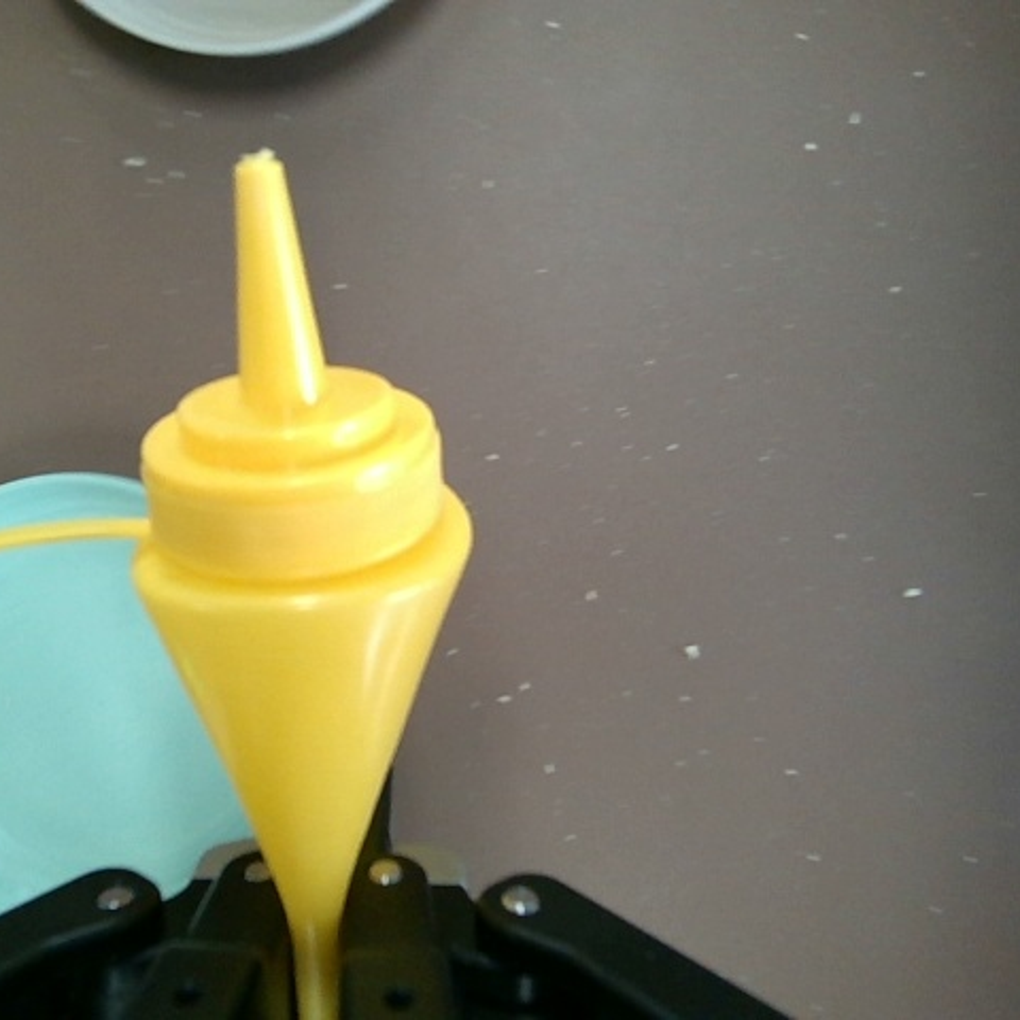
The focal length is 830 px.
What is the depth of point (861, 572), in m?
0.323
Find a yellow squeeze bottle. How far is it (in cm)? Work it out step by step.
Position in the image: (300, 557)
Opposite edges: (162, 636), (468, 519)
Apparent size = sqrt((468 - 162)**2 + (636 - 519)**2) = 328 px
True size ~ 4.3 cm
Depth = focal length * true size / apparent size = 830 * 4.3 / 328 = 10.9 cm
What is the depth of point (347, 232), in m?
0.336
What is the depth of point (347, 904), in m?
0.112
